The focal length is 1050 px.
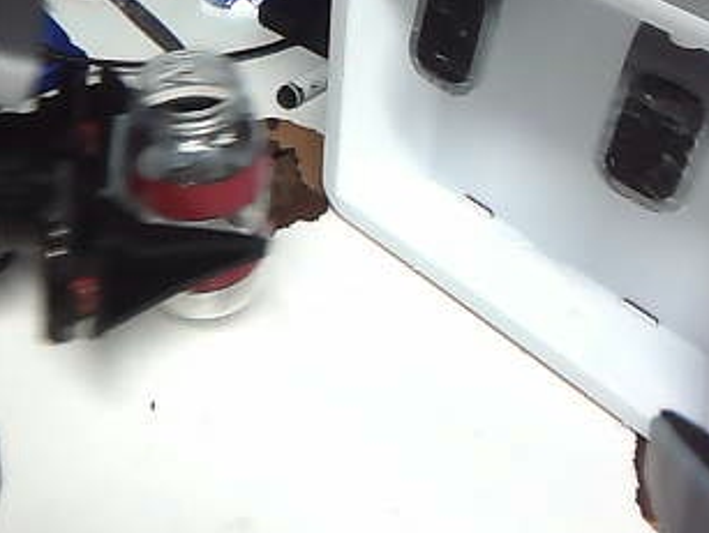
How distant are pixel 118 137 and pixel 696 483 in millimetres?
372

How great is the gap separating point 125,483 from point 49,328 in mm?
93

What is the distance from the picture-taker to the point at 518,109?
1.693 feet

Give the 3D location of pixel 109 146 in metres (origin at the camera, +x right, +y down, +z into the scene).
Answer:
(-0.105, -0.051, 0.443)

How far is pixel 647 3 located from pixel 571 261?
21.3cm

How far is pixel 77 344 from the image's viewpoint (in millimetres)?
532

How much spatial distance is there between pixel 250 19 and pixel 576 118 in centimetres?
34.0

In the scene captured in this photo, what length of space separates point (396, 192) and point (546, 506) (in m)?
0.195

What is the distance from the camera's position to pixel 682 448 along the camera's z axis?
10.4 cm

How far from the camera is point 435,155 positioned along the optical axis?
0.593 m

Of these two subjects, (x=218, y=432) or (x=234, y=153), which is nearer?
(x=234, y=153)

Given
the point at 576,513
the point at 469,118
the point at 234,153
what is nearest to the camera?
the point at 234,153

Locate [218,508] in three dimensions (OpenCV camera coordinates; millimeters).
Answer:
(-61, 107, 476)

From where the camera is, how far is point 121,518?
47.0 centimetres

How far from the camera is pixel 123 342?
535 mm

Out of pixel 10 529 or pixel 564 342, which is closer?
pixel 10 529

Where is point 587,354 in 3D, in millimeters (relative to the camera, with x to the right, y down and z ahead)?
(113, 42, 526)

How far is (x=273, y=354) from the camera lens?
0.537m

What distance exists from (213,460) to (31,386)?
0.100 meters

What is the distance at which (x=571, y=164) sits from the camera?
51.2cm

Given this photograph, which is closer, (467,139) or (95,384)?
(95,384)

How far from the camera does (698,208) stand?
46.3 centimetres

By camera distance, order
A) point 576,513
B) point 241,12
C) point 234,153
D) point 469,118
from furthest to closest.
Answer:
point 241,12 → point 469,118 → point 576,513 → point 234,153
